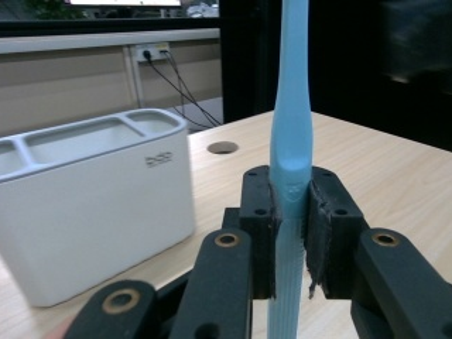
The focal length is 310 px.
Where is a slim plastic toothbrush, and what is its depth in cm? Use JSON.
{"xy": [293, 123], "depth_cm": 8.5}
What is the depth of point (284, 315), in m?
0.098
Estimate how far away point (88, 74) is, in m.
1.360
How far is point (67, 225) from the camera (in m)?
0.205
